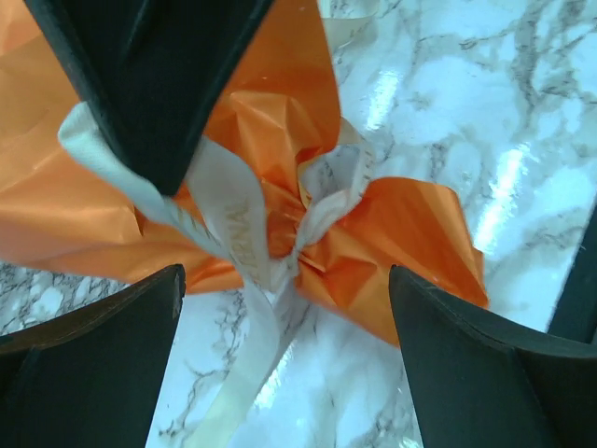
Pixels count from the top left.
Operator: Compare the surface at (559, 284) with the surface at (159, 46): which one is closer to the camera?
Robot: The surface at (159, 46)
Operator: How far off is the surface at (298, 91) from whoever took this picture?
Robot: 21.6 centimeters
Operator: How far away does the surface at (75, 22) sit from the point where this was shot?
Robot: 7.3 centimeters
Operator: I'd like the distance from the camera to the surface at (396, 379).
Robot: 25.7 centimeters
Operator: Which has the lower depth value, the surface at (507, 362) or the surface at (153, 113)?
Robot: The surface at (507, 362)
